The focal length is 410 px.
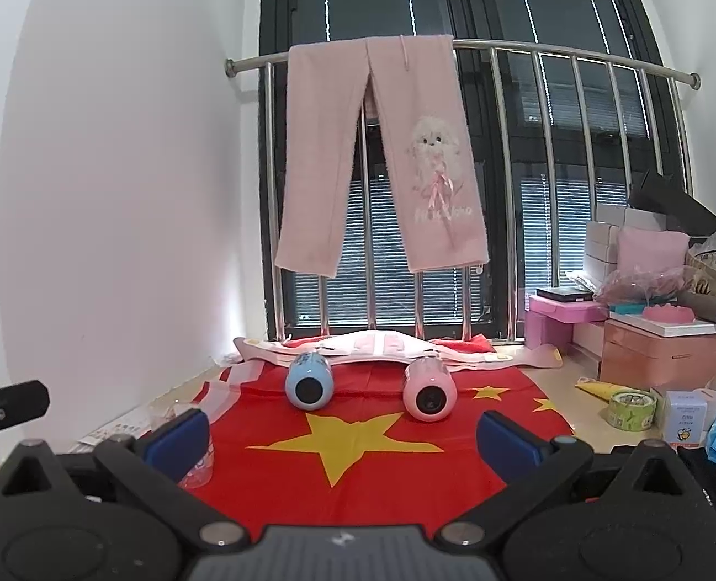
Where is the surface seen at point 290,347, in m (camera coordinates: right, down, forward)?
(-0.171, 0.145, 1.028)

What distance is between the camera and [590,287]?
34.43 inches

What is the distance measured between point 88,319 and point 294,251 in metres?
0.57

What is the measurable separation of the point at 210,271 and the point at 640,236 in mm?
1050

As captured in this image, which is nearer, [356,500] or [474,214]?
[356,500]

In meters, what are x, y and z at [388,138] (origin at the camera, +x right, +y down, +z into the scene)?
(0.080, -0.391, 1.004)

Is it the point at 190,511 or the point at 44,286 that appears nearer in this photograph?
the point at 190,511

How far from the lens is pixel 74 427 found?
1.607ft

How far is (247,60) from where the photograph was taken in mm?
1067

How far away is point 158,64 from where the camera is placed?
2.345 feet

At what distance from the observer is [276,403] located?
2.265 feet

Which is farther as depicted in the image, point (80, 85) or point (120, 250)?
point (120, 250)

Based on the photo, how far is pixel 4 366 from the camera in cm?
36.9

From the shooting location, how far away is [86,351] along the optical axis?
542mm

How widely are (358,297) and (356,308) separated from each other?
0.109 ft

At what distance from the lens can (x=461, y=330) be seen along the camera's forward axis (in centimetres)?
113.3

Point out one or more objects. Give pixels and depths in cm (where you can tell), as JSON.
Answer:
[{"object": "small box", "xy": [688, 415], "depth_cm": 37.9}, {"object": "flag cloth", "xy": [371, 470], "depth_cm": 43.5}, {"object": "tape roll", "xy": [630, 409], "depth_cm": 46.8}, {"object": "blue cup", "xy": [308, 380], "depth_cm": 64.2}, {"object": "glass cup", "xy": [197, 467]}]

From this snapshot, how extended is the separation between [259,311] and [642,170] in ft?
4.18
